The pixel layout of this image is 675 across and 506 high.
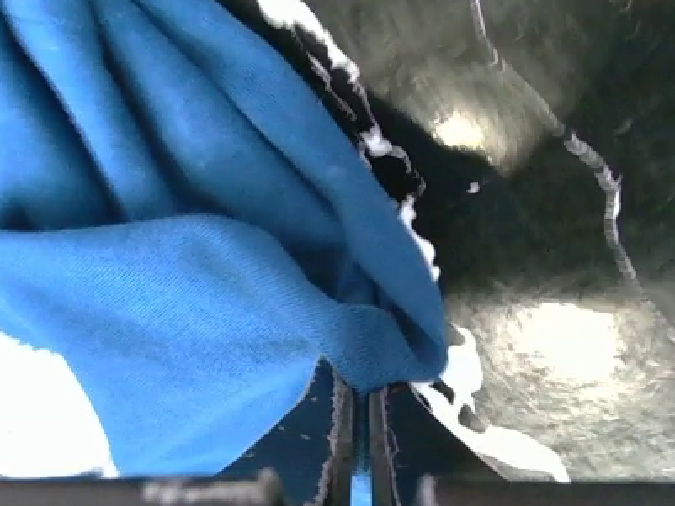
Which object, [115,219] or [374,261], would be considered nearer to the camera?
[374,261]

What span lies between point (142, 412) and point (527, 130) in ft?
0.379

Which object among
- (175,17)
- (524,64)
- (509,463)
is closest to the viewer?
(524,64)

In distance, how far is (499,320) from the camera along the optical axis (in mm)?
157

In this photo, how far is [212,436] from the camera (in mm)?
162

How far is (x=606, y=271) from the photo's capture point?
14.0 cm

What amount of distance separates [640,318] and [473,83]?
0.206ft

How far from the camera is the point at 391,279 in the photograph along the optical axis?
0.143m

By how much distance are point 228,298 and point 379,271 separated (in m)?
0.033

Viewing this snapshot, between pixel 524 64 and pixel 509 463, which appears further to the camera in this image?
pixel 509 463

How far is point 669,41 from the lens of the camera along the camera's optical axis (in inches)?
4.60

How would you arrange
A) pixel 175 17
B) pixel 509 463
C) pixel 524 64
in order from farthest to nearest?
pixel 509 463 → pixel 175 17 → pixel 524 64

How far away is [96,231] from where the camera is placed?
0.500ft

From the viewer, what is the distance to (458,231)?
15.2 cm

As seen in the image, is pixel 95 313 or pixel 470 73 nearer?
pixel 470 73

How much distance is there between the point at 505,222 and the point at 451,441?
0.067 metres

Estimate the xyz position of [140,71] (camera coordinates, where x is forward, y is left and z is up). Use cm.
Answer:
(15.4, 4.5, 4.1)

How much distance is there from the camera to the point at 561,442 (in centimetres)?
16.4

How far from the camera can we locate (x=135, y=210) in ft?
0.517

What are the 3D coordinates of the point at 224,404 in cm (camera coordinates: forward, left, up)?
(15.5, 2.6, -3.6)

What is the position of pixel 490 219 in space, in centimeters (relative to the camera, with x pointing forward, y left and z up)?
(14.7, -3.4, 0.7)
